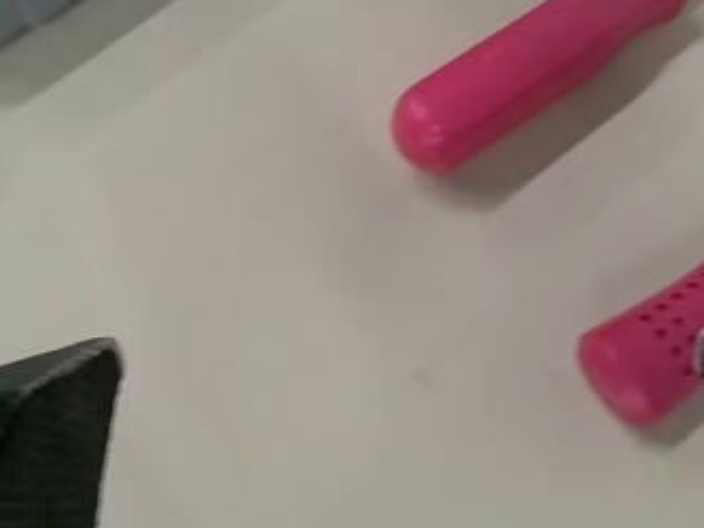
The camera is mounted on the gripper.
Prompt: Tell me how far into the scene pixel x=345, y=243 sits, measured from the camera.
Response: ~20.2 centimetres

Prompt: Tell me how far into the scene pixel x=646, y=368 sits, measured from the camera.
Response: ~17.3 centimetres

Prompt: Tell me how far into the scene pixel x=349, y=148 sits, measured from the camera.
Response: ~21.2 centimetres

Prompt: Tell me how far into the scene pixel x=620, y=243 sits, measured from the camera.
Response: ~19.6 centimetres

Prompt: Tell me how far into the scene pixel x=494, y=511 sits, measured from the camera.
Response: ~17.4 centimetres

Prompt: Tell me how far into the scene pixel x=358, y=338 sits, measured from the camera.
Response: ~19.2 centimetres

